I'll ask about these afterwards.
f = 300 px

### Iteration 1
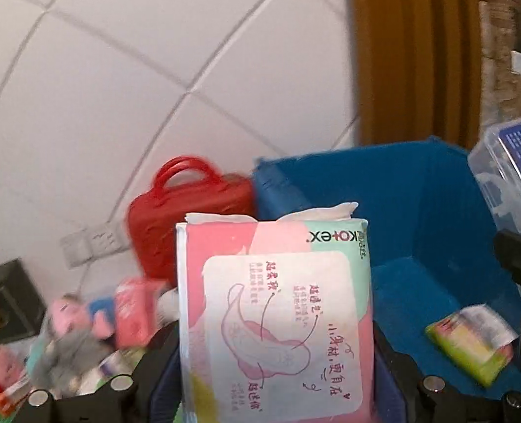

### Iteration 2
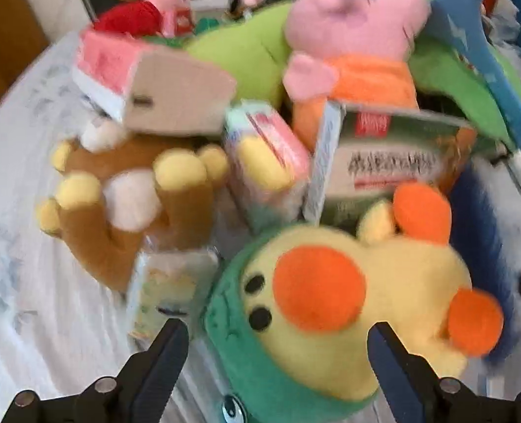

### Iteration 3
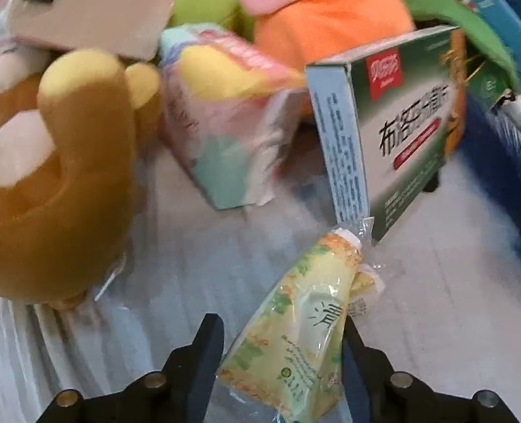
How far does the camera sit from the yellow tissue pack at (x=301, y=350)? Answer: 9 cm.
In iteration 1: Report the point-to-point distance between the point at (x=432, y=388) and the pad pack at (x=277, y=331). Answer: 5 cm.
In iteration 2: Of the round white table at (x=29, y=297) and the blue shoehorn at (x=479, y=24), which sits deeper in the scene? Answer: The round white table.
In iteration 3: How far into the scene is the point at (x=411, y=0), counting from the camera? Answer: 17 cm.
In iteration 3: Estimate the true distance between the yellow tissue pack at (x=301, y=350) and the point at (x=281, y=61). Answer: 14 cm.
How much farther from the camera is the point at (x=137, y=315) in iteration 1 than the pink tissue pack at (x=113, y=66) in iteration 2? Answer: 35 cm.
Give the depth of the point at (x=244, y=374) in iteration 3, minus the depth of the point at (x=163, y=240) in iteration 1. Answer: -49 cm.
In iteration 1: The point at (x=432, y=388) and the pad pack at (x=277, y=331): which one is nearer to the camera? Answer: The point at (x=432, y=388).
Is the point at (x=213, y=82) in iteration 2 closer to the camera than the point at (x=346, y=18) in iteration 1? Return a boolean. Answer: True
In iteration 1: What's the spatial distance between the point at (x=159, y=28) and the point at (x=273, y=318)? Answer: 69 cm.
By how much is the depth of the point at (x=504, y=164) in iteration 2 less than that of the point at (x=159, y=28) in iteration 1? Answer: 30 cm.
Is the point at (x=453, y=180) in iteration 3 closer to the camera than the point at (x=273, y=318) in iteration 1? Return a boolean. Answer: False
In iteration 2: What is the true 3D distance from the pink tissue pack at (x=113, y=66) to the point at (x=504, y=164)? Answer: 39 cm.
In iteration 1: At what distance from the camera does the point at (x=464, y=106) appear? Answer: 78 cm.
